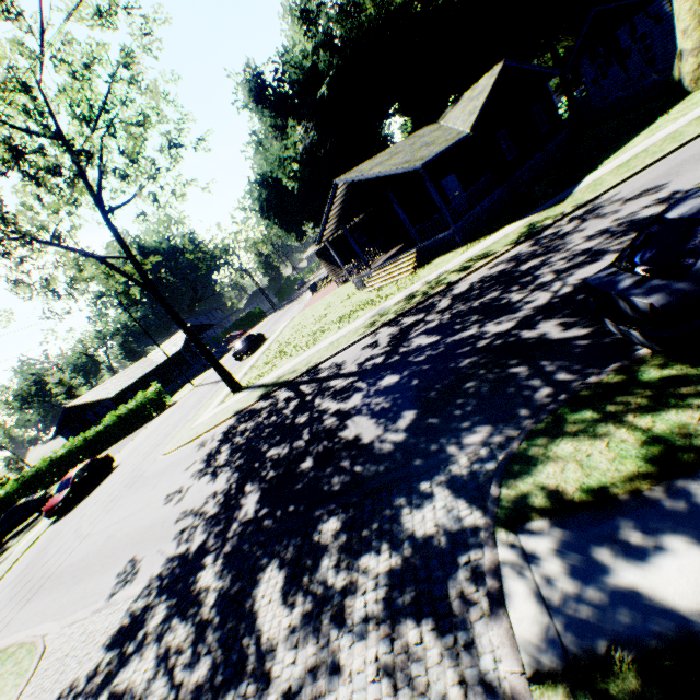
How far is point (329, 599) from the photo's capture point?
470 centimetres

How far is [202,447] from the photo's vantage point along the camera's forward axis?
15.5 metres

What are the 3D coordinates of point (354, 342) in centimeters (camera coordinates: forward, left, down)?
(1487, -21, -30)

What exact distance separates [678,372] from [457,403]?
3.24 metres

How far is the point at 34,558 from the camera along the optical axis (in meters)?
16.9

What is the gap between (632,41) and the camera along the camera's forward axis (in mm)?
23844

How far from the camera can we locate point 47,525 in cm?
2148

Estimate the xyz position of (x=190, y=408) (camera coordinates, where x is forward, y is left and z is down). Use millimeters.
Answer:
(27500, 12504, 4598)

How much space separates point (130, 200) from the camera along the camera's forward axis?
18.3 meters

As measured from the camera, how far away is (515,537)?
12.7ft

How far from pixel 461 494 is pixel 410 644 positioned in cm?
187

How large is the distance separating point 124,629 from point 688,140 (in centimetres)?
2018

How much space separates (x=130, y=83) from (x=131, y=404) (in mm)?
32172

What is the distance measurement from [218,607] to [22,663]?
6871mm

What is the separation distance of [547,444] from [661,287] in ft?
7.73

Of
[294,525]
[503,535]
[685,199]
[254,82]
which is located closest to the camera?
[503,535]

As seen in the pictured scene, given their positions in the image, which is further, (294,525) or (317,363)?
(317,363)

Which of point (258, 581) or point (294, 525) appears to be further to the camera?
point (294, 525)

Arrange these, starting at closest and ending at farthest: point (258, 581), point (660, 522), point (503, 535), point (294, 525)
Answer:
point (660, 522)
point (503, 535)
point (258, 581)
point (294, 525)

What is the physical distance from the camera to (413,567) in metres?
4.37

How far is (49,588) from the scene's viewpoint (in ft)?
39.1

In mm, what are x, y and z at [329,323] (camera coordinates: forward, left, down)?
(22234, 1285, -1702)
